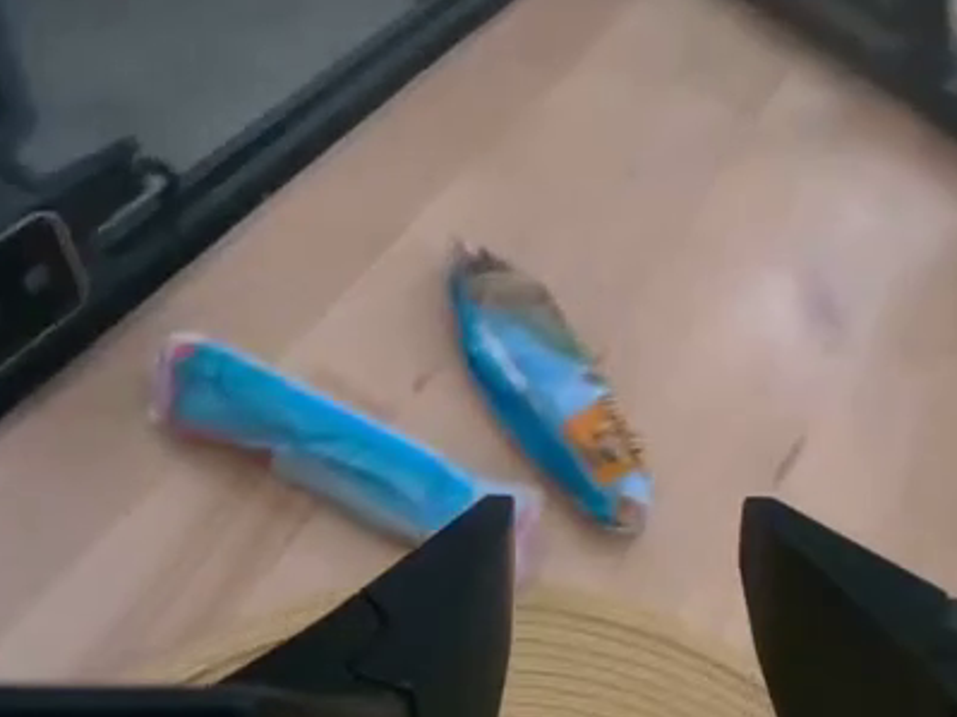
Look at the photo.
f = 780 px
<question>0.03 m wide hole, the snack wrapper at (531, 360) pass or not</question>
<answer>No</answer>
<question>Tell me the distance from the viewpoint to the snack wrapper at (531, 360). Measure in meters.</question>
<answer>0.280 m</answer>
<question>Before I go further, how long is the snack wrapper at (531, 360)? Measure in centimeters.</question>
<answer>12.1 cm</answer>
